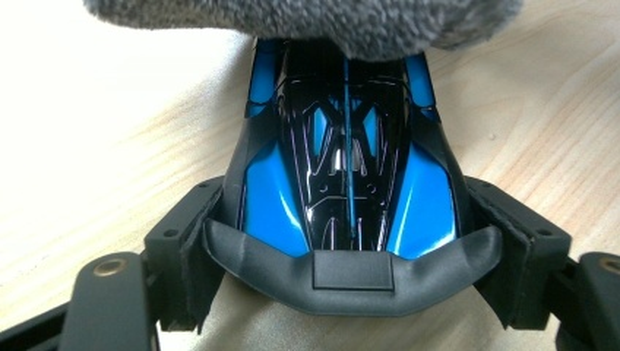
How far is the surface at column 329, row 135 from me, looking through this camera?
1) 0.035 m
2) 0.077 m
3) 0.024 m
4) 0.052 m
2) 0.077 m
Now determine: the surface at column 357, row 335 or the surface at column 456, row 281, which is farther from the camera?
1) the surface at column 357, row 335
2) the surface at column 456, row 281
1) the surface at column 357, row 335
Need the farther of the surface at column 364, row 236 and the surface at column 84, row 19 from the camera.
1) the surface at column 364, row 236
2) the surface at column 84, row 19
2) the surface at column 84, row 19
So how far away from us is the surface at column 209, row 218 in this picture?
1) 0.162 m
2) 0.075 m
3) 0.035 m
2) 0.075 m
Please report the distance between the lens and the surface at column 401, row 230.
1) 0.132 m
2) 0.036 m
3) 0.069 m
3) 0.069 m
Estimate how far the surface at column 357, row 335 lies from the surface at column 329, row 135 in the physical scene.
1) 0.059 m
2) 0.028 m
1) 0.059 m
